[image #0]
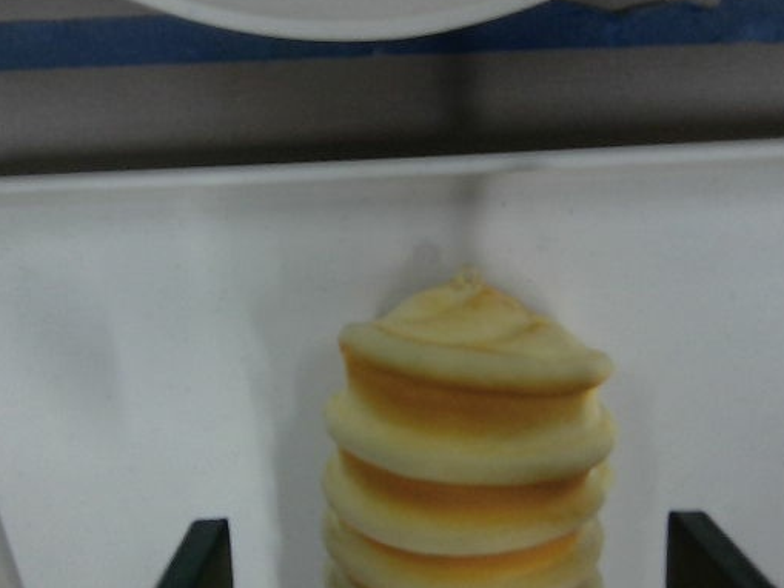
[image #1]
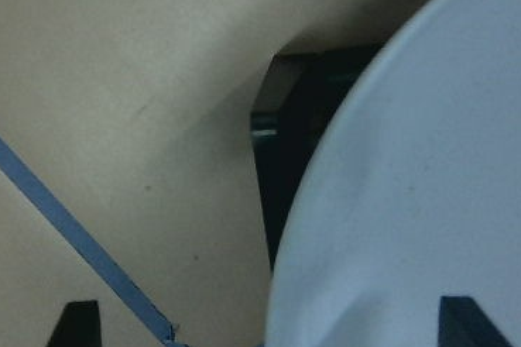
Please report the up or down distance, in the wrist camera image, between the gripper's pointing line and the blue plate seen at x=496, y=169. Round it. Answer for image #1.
Up 3 cm

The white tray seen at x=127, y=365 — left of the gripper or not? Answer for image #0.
Yes

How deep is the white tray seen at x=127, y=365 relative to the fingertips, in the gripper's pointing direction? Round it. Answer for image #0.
2 cm

